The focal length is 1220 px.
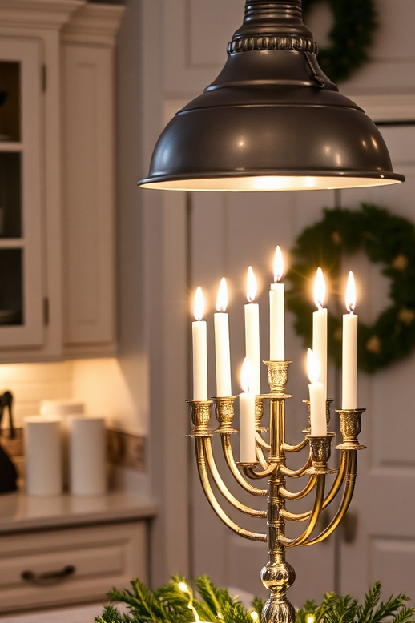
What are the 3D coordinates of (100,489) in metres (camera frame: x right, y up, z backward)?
(-0.33, -0.55, -3.72)

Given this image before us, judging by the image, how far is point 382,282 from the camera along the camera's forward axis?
3417 mm

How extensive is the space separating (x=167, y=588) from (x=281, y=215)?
1787 mm

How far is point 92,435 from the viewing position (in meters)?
3.71

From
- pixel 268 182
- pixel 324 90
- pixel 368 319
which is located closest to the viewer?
pixel 324 90

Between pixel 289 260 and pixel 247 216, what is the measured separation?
176mm

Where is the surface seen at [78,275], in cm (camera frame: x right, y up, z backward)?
(-39, 11, -377)

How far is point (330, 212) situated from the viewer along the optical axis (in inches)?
135

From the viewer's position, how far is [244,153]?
4.61 feet

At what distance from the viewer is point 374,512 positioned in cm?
343

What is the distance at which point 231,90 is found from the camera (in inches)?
57.8

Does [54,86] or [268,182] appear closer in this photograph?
[268,182]

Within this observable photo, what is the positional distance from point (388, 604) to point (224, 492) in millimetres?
351

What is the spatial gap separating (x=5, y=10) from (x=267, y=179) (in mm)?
2071

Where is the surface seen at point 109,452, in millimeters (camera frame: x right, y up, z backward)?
(-313, -448, -3884)

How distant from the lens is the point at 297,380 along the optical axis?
3.51m

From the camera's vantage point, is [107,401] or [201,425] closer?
[201,425]

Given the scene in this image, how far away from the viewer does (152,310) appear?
11.8ft

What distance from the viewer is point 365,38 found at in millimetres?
3387

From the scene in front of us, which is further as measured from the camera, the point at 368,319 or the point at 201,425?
the point at 368,319

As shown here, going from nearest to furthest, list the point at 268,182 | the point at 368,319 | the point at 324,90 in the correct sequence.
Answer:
the point at 324,90, the point at 268,182, the point at 368,319

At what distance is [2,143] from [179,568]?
134 centimetres

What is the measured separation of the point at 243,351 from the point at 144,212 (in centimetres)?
50
